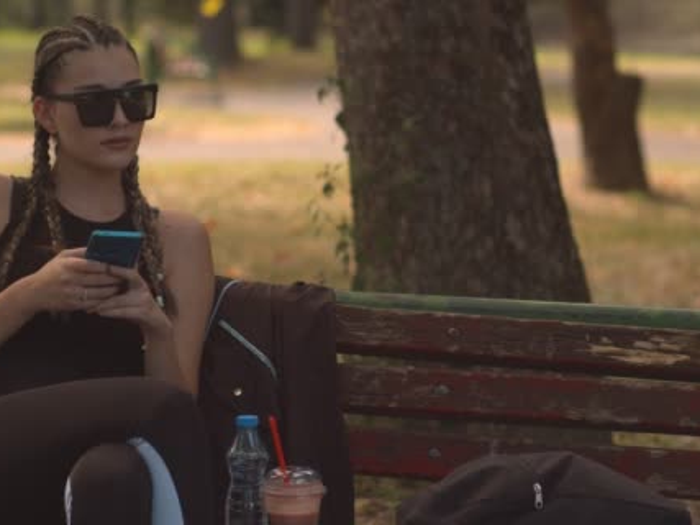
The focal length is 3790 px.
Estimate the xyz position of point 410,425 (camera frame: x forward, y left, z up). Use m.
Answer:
(11.39, -0.18, -0.49)

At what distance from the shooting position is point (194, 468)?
22.3ft

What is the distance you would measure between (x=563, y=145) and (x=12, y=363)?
31829 mm

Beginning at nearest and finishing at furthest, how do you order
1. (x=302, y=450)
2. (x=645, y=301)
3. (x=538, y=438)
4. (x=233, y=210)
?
(x=302, y=450) → (x=538, y=438) → (x=645, y=301) → (x=233, y=210)

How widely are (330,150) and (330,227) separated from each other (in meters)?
12.2

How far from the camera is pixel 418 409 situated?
335 inches

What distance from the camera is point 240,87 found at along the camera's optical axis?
202 feet

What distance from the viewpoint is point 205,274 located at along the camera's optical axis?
26.2ft

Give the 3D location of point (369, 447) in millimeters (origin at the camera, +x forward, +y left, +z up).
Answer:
(8670, -45, -422)

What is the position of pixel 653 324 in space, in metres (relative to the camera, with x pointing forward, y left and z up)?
(8.25, -0.66, -0.13)

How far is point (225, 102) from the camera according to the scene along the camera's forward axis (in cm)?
5345

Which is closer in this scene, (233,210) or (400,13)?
(400,13)

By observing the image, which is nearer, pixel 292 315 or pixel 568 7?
pixel 292 315

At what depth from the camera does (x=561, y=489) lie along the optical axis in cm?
598

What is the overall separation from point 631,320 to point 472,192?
10.5 feet

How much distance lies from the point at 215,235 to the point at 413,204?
1322cm

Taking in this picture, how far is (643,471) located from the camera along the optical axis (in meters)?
8.42

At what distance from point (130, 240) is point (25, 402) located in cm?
38

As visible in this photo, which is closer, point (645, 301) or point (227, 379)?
point (227, 379)

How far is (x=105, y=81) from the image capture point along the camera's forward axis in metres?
7.62

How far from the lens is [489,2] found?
11.7 m

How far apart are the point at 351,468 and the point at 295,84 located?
54872mm

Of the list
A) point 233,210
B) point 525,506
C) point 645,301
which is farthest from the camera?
point 233,210
